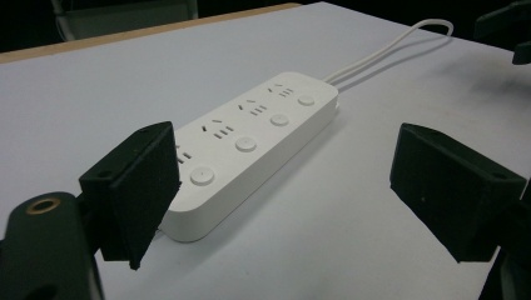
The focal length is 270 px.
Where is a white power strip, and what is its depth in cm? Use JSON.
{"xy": [241, 141], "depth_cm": 19.9}
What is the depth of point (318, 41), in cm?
47.6
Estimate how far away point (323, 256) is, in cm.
16.9
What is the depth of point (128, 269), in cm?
15.7
